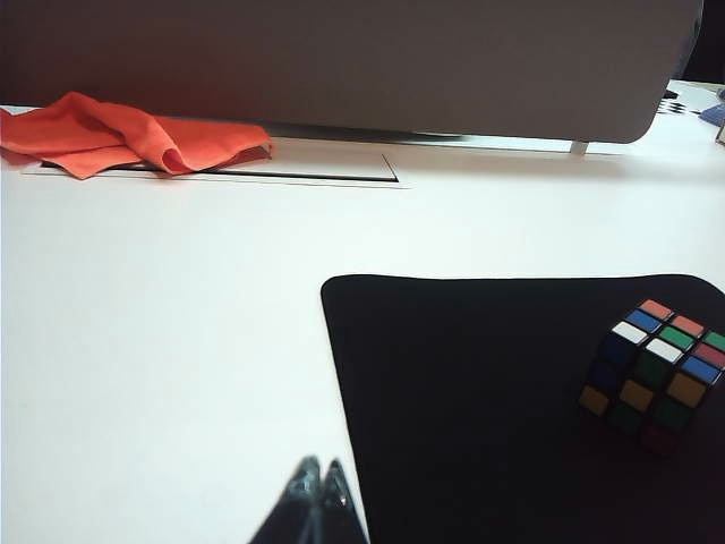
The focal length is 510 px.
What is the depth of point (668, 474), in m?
0.283
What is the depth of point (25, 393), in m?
0.281
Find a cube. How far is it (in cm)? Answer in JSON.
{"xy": [658, 365], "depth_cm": 27.9}
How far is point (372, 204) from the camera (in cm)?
54.5
